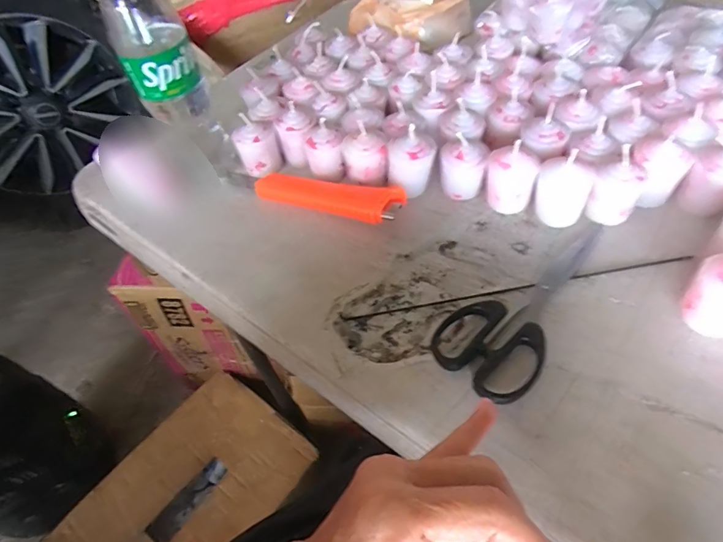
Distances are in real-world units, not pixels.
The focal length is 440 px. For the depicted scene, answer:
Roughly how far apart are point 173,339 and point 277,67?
63.1 centimetres

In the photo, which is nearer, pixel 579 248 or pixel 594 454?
pixel 594 454

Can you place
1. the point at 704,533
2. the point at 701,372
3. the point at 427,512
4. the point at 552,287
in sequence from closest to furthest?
the point at 427,512, the point at 704,533, the point at 701,372, the point at 552,287

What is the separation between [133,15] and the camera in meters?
0.332

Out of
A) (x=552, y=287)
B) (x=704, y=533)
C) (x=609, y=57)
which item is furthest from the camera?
(x=609, y=57)

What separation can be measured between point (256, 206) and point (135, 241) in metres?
0.118

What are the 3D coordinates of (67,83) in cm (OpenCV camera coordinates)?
(-92.8, -59.2, 140.2)

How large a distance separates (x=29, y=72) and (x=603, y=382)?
189.1 cm

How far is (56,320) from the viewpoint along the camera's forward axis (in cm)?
135.1

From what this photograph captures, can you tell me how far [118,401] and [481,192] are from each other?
1117mm

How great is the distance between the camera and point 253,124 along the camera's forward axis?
40.5cm

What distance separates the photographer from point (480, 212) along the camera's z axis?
37.6 cm

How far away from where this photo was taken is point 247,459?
888 millimetres

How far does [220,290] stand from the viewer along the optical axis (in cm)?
36.1

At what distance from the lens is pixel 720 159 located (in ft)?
1.045

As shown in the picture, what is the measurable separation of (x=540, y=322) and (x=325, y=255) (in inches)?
6.60

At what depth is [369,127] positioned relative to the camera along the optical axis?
14.92 inches

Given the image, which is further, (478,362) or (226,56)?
(226,56)

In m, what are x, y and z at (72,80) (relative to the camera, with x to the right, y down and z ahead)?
(-0.894, -0.591, 1.376)

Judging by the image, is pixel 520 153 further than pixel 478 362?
Yes

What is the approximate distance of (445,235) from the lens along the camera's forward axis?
1.203ft

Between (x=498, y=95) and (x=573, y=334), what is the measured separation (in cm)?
22.7

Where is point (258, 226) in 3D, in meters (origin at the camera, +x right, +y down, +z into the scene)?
(-0.090, -0.039, 0.389)
